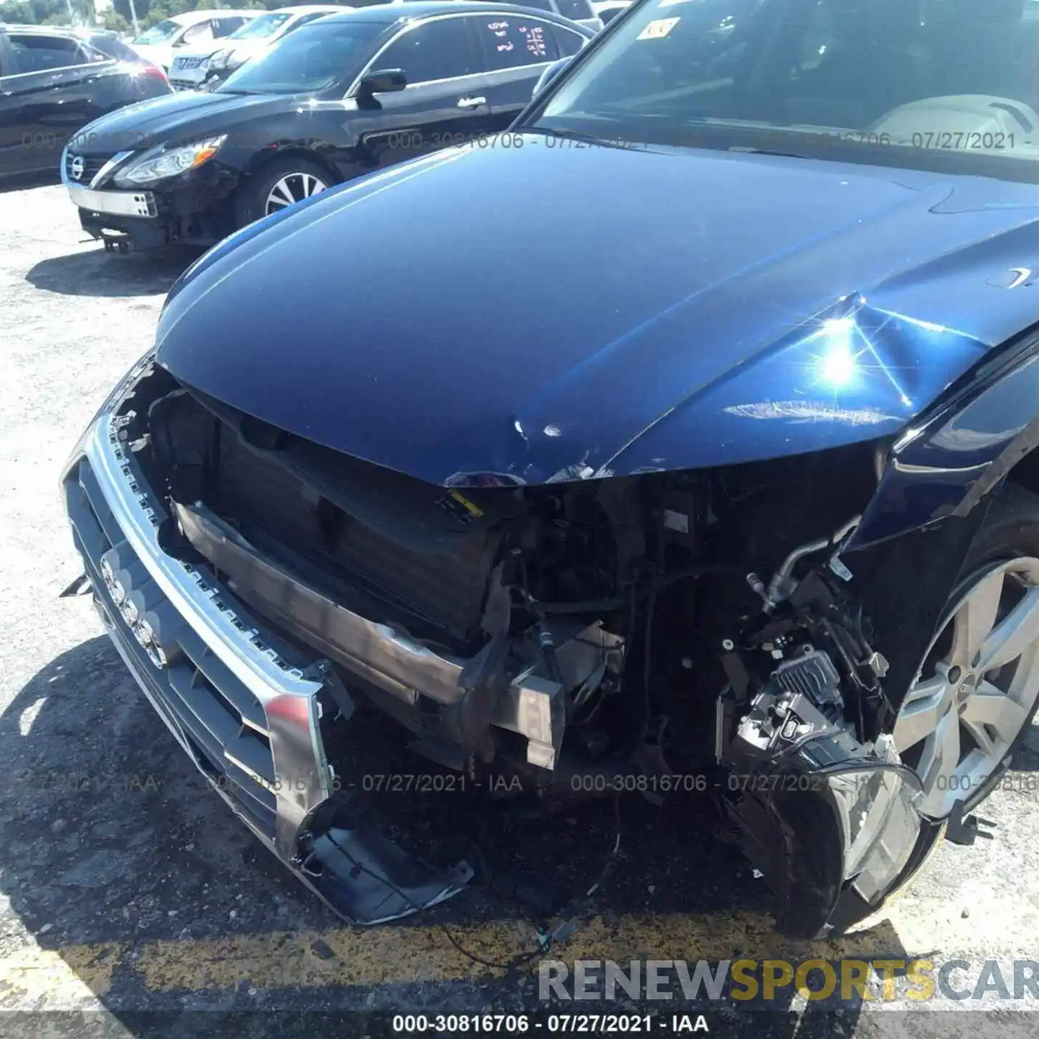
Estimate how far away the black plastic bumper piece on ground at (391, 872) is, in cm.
201.8
